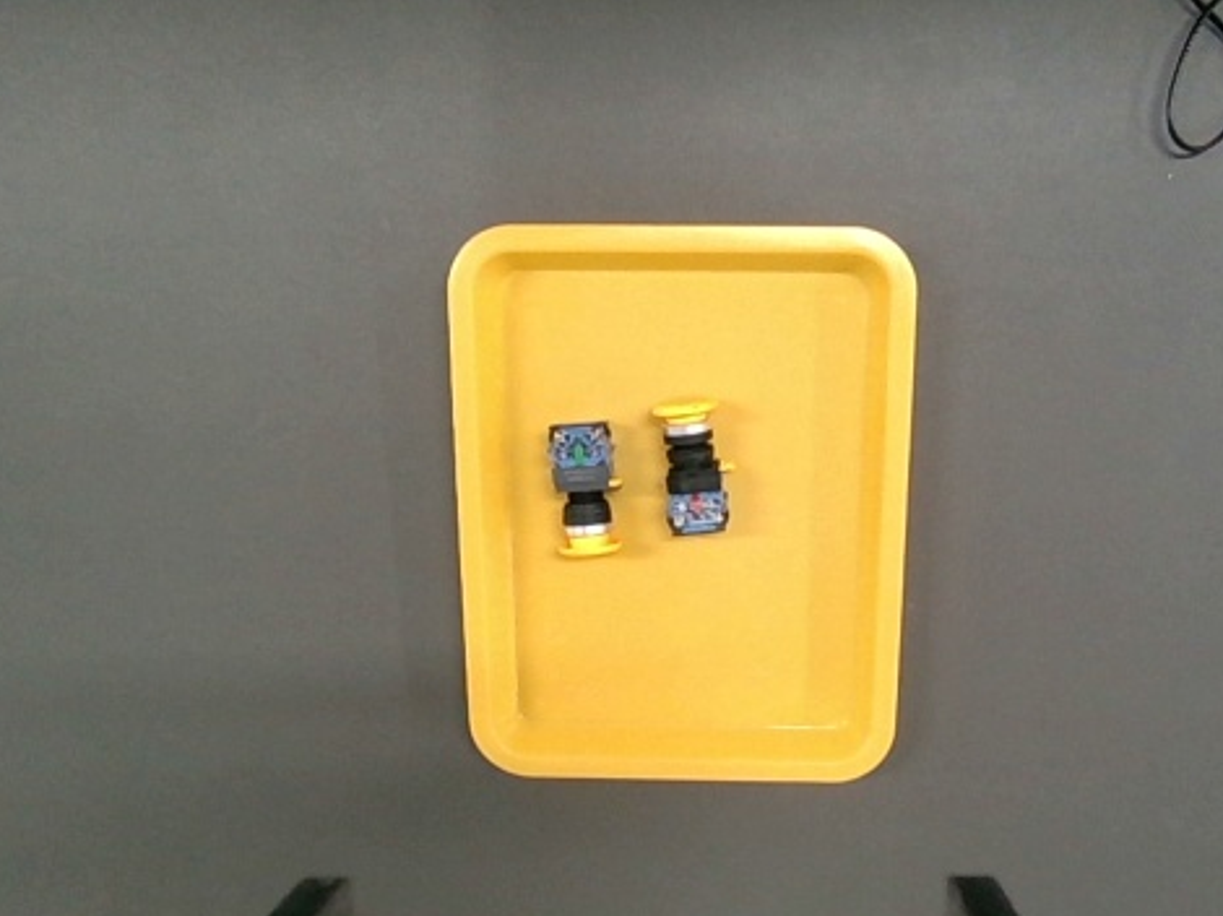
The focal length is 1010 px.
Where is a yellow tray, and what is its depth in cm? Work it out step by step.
Position in the image: (722, 657)
Edge pixels: (681, 227), (681, 779)
Apparent size = 779 - 227 = 552 px
Physical size ≈ 33.3 cm
Depth = focal length * physical size / apparent size = 1010 * 33.3 / 552 = 60.9 cm
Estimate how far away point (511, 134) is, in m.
0.579
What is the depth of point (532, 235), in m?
0.562
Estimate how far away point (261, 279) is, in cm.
60.3
